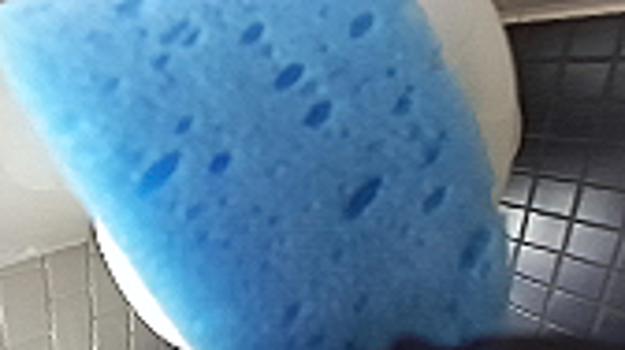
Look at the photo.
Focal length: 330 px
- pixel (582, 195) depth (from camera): 42.7 cm
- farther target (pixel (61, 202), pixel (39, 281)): Pixel (39, 281)
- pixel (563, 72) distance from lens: 42.3 cm
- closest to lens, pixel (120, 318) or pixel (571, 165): Pixel (571, 165)
